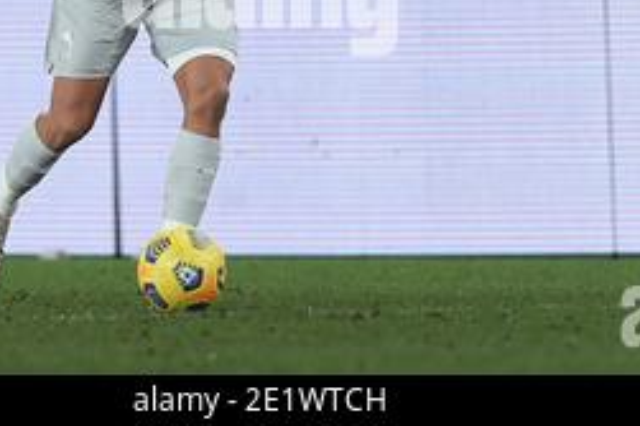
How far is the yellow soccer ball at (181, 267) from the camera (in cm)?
1097.7
